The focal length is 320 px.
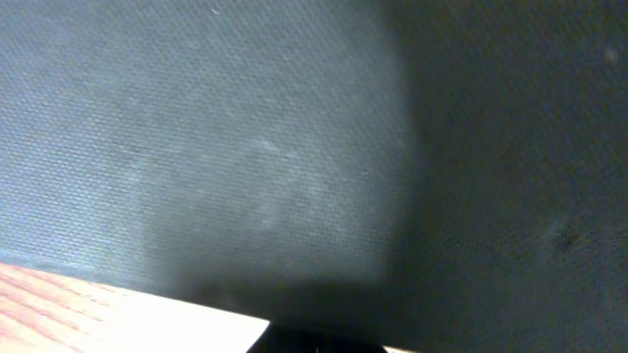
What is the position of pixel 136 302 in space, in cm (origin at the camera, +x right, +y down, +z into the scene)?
(-8.2, 6.0, 14.8)

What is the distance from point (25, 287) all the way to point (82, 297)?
31mm

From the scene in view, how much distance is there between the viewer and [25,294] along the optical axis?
0.508 feet

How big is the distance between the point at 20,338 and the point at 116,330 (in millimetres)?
52

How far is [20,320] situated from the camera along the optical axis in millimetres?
156

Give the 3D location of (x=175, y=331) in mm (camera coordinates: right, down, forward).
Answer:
(-63, 73, 147)

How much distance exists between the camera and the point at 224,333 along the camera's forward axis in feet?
0.474

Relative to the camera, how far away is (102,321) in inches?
5.96

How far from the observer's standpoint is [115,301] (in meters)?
0.150

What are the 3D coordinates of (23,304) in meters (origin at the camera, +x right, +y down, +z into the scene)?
(-0.142, 0.064, 0.155)

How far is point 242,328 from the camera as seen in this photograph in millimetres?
143

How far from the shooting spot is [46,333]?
0.509 ft

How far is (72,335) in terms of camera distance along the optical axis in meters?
0.154

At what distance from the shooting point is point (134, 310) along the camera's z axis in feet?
0.488
